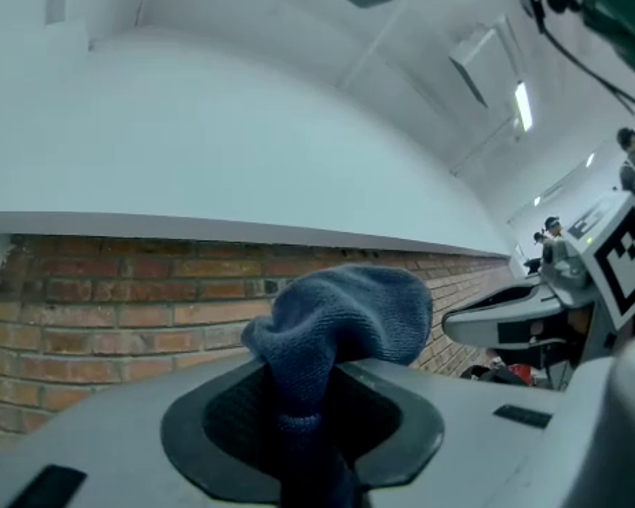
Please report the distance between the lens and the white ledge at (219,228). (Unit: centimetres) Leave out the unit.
42.2
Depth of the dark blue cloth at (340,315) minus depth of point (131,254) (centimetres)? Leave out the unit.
-29.6
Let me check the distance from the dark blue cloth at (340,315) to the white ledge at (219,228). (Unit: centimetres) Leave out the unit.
41.9
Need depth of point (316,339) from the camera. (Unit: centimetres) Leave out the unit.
7.1
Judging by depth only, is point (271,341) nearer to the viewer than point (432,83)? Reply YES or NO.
YES
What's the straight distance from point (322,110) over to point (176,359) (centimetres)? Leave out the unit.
129.6
